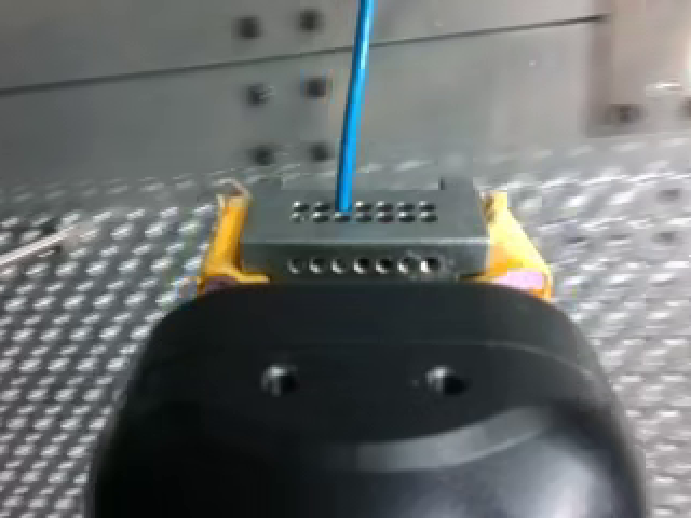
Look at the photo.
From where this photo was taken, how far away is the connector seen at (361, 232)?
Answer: Roughly 115 mm
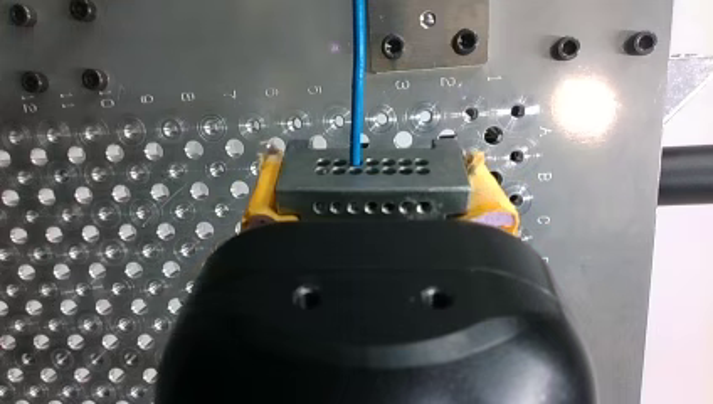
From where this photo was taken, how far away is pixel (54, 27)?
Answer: Roughly 235 mm
